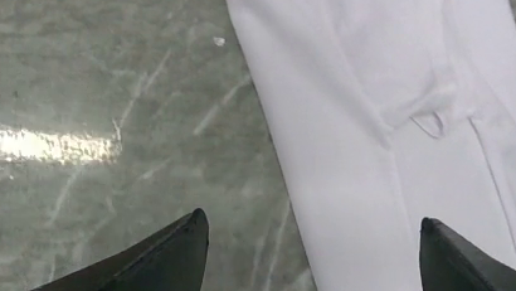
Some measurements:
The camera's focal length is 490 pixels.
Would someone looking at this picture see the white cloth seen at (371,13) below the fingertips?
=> no
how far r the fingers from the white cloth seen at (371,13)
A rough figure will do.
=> approx 28 cm
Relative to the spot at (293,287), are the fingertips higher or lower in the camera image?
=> higher
